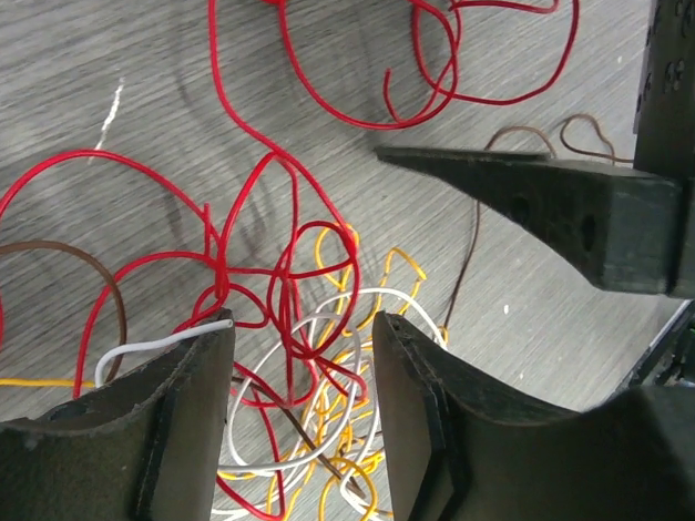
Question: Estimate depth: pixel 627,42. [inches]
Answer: 12.3 in

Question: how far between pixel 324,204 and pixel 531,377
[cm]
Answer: 22.7 cm

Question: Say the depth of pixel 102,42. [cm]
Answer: 12.8 cm

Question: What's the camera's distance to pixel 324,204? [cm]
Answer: 18.9 cm

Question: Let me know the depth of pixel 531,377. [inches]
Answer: 13.3 in

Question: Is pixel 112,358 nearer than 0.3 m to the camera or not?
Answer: yes

